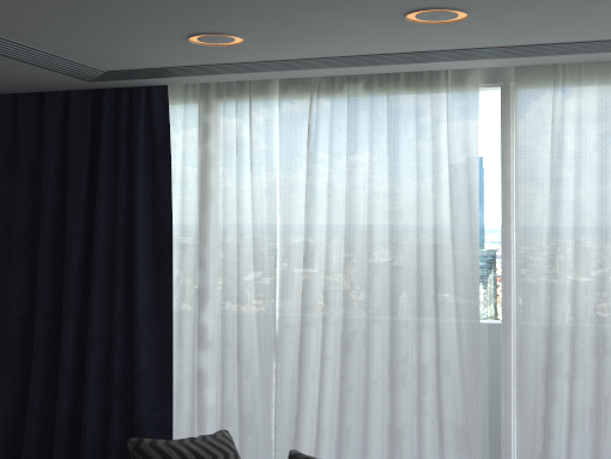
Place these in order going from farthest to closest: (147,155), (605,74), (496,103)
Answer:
1. (147,155)
2. (496,103)
3. (605,74)

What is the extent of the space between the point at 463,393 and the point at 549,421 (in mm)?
455

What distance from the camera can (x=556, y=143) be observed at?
5.23m

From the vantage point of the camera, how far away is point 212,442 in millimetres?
5046

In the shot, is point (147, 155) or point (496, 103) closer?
point (496, 103)

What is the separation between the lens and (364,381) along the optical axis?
5612 mm

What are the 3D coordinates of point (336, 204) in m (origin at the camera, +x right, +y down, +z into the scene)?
(0.16, -0.14, 5.73)

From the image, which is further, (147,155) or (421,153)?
(147,155)

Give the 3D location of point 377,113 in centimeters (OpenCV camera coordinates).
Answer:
(39, -62, 566)

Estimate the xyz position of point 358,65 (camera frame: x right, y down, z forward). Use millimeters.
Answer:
(266, -823, 5285)

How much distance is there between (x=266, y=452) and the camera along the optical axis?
5794mm

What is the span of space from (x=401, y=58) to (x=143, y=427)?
253cm

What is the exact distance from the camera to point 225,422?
19.3ft

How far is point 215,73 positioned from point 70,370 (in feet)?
6.38

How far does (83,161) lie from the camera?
6.12m

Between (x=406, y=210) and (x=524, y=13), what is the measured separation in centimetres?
165

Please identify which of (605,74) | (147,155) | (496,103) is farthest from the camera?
(147,155)

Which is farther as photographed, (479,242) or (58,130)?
(58,130)

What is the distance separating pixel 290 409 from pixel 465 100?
1.90 m

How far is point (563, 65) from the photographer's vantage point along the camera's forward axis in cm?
525

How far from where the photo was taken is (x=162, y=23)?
437 centimetres

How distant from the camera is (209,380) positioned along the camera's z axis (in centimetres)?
592

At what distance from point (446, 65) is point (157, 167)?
176 cm
